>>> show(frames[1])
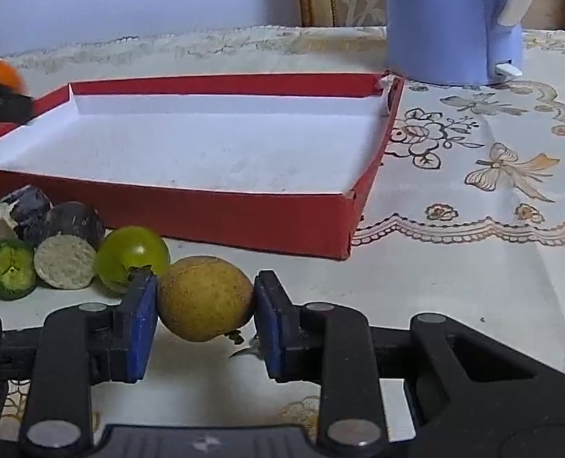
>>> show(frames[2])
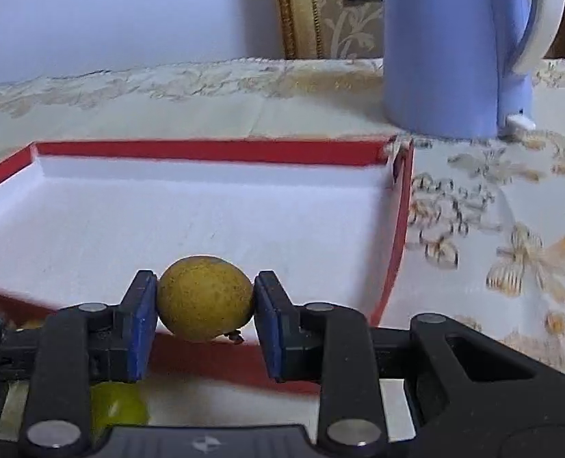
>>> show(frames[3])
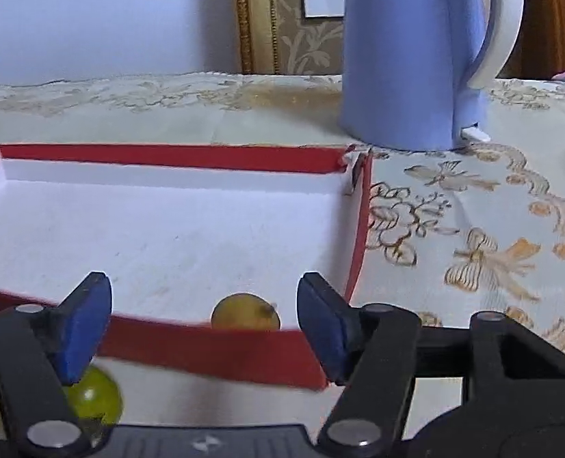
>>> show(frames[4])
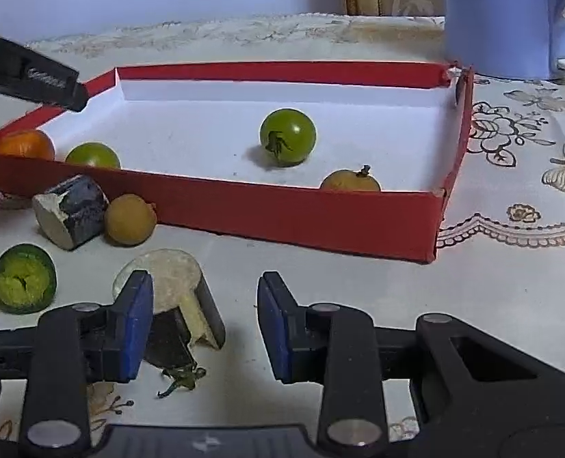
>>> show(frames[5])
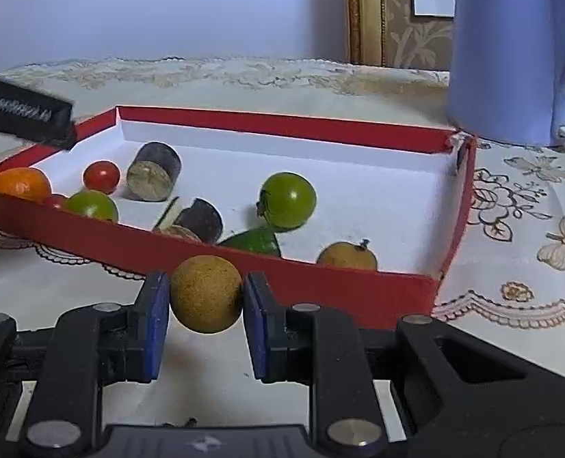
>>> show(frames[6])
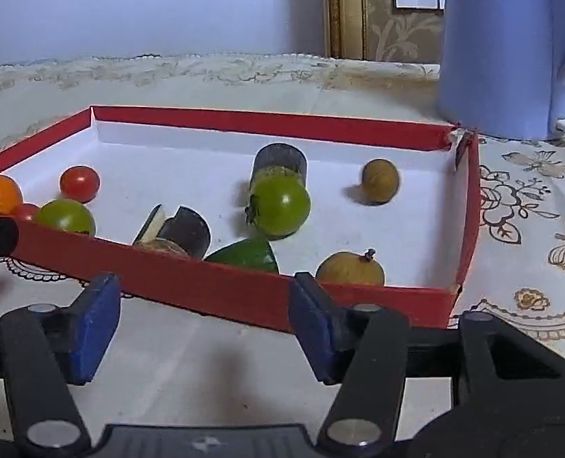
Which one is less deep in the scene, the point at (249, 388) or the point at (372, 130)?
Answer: The point at (249, 388).
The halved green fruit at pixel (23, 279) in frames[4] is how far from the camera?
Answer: 20.9 centimeters.
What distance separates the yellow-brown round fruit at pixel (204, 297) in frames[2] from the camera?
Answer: 12.9 centimeters.
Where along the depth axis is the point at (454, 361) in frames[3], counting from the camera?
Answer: 9.1 centimeters.
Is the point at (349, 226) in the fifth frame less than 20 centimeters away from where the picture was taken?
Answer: No.
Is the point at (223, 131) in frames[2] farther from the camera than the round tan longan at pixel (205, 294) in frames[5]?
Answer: Yes.
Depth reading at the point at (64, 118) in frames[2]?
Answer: 58.5 centimeters.
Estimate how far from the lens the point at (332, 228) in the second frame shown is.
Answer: 32.4 centimeters.
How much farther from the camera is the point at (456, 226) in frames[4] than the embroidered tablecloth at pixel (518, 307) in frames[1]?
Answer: 4.3 centimeters.
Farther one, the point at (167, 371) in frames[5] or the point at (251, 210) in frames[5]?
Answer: The point at (251, 210) in frames[5].
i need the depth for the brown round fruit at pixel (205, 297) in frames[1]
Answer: 12.9 centimeters.
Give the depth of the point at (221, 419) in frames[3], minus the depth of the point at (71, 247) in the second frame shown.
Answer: -12.4 centimeters.
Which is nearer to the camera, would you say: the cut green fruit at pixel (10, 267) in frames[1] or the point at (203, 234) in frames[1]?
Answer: The cut green fruit at pixel (10, 267) in frames[1].
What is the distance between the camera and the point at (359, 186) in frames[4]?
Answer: 24.5 centimeters.
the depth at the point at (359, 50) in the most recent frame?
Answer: 95.2 centimeters.
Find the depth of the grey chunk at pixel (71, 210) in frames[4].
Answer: 24.9 centimeters.
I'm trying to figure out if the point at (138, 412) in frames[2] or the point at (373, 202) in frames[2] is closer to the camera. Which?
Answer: The point at (138, 412) in frames[2].
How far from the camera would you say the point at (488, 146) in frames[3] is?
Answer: 45.7 centimeters.
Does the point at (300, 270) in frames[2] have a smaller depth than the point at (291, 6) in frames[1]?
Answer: Yes.
